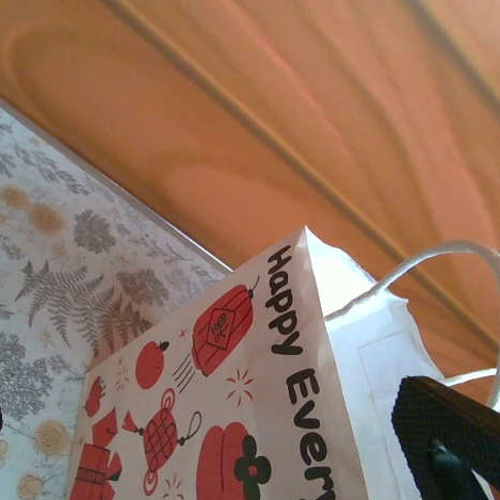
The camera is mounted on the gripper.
In this picture, the paper bag at (218, 413) is left of the gripper or right? right
I need the approach-axis distance from the fingertips to the paper bag at (218, 413). (Unit: inches) Just the number. 3.9
From the hand camera, give the paper bag at (218, 413)'s vertical offset from the gripper centerline. (Unit: inches) Just the number. Count down as positive. +4.4
